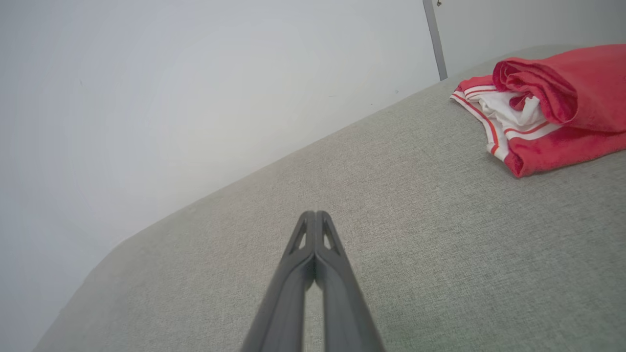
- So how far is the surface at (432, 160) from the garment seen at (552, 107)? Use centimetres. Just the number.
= 9.9
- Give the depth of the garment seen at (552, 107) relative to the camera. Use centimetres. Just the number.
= 17.8
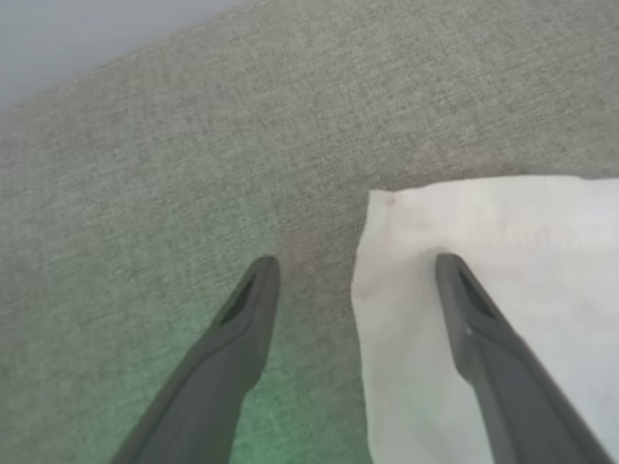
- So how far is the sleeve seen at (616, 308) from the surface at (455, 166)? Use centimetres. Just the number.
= 5.7
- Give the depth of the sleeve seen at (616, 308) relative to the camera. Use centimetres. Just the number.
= 9.5
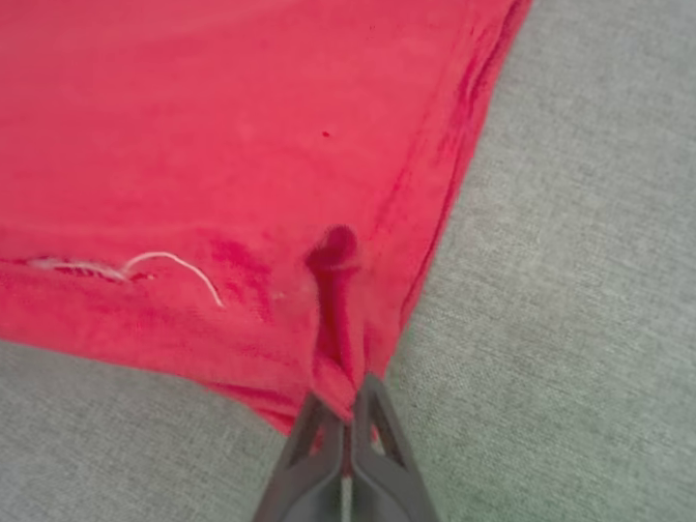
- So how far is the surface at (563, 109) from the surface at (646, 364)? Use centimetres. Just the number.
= 8.6
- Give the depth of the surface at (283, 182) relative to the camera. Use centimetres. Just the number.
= 14.8
